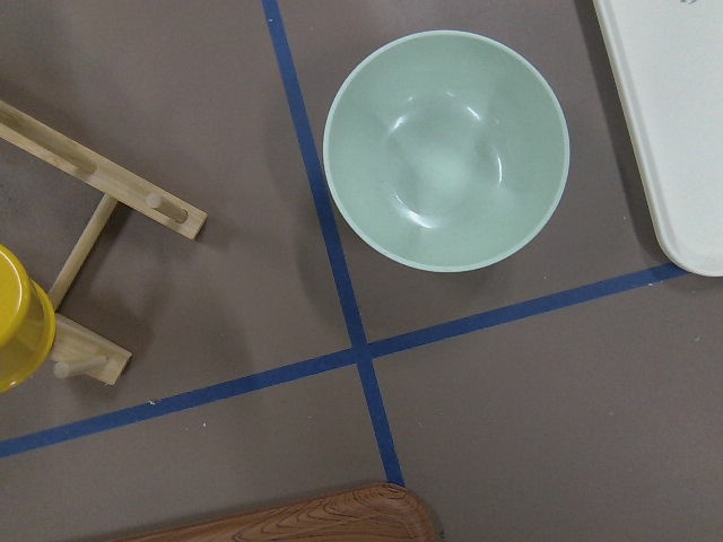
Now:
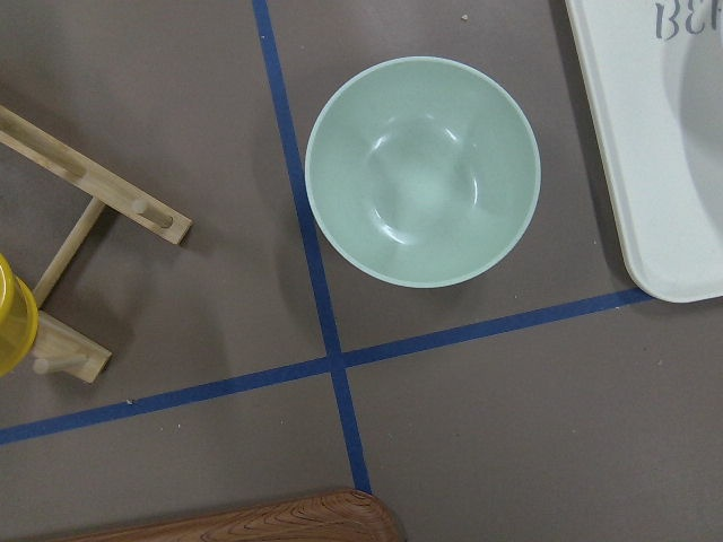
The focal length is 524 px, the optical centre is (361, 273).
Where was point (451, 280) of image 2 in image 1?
[480, 263]
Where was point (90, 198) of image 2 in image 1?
[102, 195]
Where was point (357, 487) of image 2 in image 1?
[389, 480]
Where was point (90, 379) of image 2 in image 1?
[112, 381]
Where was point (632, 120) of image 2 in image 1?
[658, 88]
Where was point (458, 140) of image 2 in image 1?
[479, 117]
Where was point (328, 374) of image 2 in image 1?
[354, 365]
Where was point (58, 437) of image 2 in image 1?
[81, 441]
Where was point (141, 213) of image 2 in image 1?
[156, 208]
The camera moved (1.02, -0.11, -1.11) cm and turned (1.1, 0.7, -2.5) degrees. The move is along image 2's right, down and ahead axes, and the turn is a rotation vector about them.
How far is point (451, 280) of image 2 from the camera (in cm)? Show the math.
Match in image 1: (480, 263)
Lens distortion: small
Corrected for the turn = (480, 263) rotated by (-1.1, -0.7, 2.5) degrees = (473, 278)
Parallax in x = 473 - 451 = 22 px
Pixels from centre = 473 - 361 = 112 px
Depth = (focal length * move right - pixels from centre * move ahead) / parallax = (524 * 1.02 - 112 * (-1.11)) / 22 = (534.48 - (-124.32)) / 22 = 658.8 / 22 = 29.9 cm
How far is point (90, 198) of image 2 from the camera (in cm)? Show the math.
Match in image 1: (102, 195)
Lens distortion: small
Corrected for the turn = (102, 195) rotated by (-1.1, -0.7, 2.5) degrees = (98, 193)
Parallax in x = 98 - 90 = 8 px, too small to triangulate
Depth by eye ~ 35.1 cm
